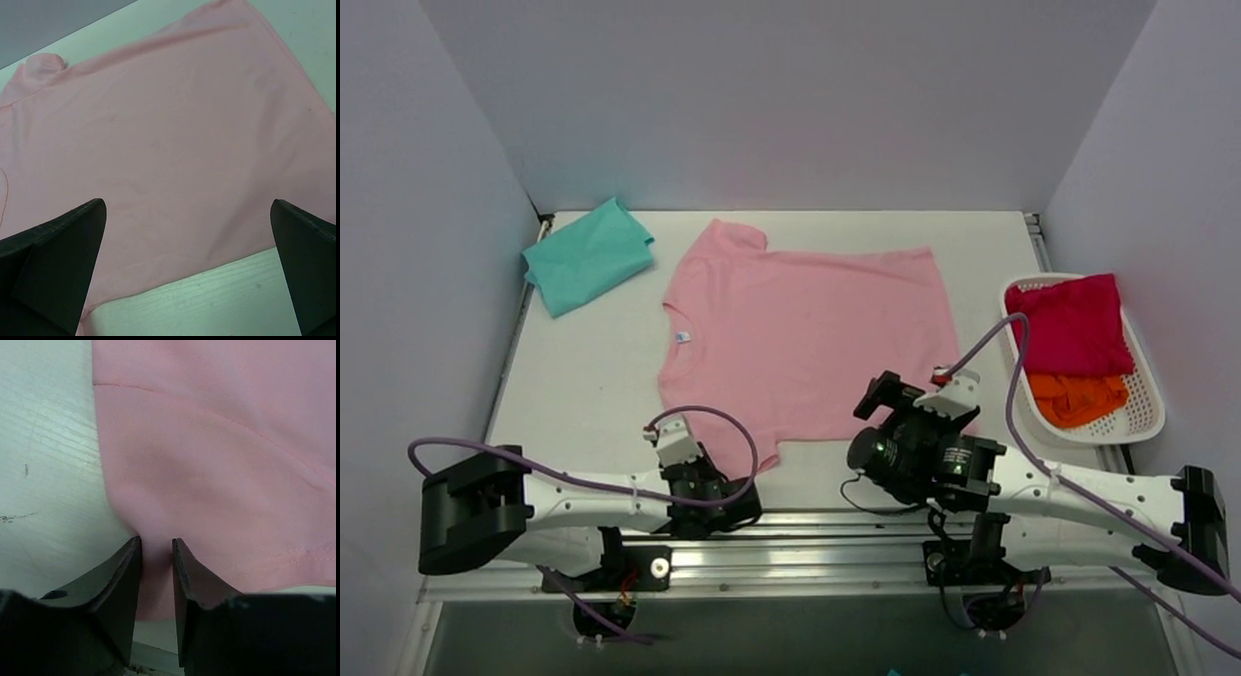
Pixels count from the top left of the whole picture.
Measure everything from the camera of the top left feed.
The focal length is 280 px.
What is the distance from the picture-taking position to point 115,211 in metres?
0.384

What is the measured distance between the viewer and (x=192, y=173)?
0.363 m

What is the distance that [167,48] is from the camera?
0.492m

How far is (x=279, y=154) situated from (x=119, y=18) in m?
0.470

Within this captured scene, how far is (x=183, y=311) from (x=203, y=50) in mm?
388

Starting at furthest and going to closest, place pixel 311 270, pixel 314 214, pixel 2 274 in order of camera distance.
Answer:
1. pixel 314 214
2. pixel 311 270
3. pixel 2 274

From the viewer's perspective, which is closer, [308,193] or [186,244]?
[308,193]

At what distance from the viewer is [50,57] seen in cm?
58.7

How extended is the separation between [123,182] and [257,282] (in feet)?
0.723

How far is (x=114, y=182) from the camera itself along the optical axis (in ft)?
1.333

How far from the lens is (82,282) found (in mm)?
122

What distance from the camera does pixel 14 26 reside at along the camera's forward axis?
23.79 inches

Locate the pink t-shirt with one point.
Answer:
(176, 126)

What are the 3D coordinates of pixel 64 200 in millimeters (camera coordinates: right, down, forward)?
(-157, 49, 429)

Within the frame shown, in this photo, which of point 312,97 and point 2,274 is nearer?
point 2,274

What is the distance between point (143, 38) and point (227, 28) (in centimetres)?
16.3

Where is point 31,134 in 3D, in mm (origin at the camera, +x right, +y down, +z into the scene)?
(-254, -62, 531)

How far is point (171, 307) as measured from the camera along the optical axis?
0.992 ft
